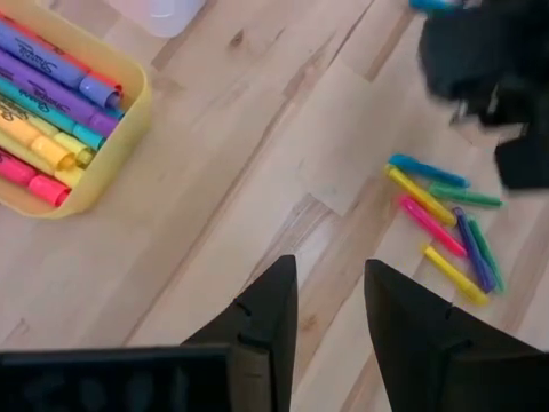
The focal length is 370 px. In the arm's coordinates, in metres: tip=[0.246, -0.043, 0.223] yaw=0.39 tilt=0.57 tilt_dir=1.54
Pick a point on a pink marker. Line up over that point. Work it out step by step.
Pink marker: at (419, 215)
Going straight down, the gripper lands at: (249, 271)
Gap right in the image ≈ 0.156 m
Gap up in the image ≈ 0.051 m
Image right, in the arm's axes = (cos(yaw), sin(yaw)) = (cos(0.39), sin(0.39)) = (0.925, 0.380)
Image up, in the arm's axes = (-sin(yaw), cos(yaw)) = (-0.380, 0.925)
Move = gap right * image right + gap up * image up = 0.156 * (0.925, 0.380) + 0.051 * (-0.380, 0.925) = (0.125, 0.106) m
New position = tip + move = (0.246, -0.043) + (0.125, 0.106) = (0.371, 0.063) m
Length of the move = sqrt(0.125^2 + 0.106^2) = 0.164 m
Lined up already (within 0.02 m)? 0.164 >= 0.02, so no
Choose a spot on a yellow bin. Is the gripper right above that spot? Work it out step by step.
Yellow bin: at (109, 62)
Going straight down, the gripper lands at: (249, 271)
Gap right in the image ≈ -0.112 m
Gap up in the image ≈ 0.151 m
Image right, in the arm's axes = (cos(yaw), sin(yaw)) = (cos(0.39), sin(0.39)) = (0.925, 0.380)
Image up, in the arm's axes = (-sin(yaw), cos(yaw)) = (-0.380, 0.925)
Move = gap right * image right + gap up * image up = -0.112 * (0.925, 0.380) + 0.151 * (-0.380, 0.925) = (-0.161, 0.097) m
New position = tip + move = (0.246, -0.043) + (-0.161, 0.097) = (0.085, 0.054) m
Length of the move = sqrt((-0.161)^2 + 0.097^2) = 0.188 m
Lined up (within 0.02 m)? 0.188 >= 0.02, so no
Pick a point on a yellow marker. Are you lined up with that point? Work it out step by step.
Yellow marker: at (442, 213)
Going straight down, the gripper lands at: (249, 271)
Gap right in the image ≈ 0.180 m
Gap up in the image ≈ 0.055 m
Image right, in the arm's axes = (cos(yaw), sin(yaw)) = (cos(0.39), sin(0.39)) = (0.925, 0.380)
Image up, in the arm's axes = (-sin(yaw), cos(yaw)) = (-0.380, 0.925)
Move = gap right * image right + gap up * image up = 0.180 * (0.925, 0.380) + 0.055 * (-0.380, 0.925) = (0.146, 0.119) m
New position = tip + move = (0.246, -0.043) + (0.146, 0.119) = (0.392, 0.076) m
Length of the move = sqrt(0.146^2 + 0.119^2) = 0.188 m
Lined up (within 0.02 m)? 0.188 >= 0.02, so no
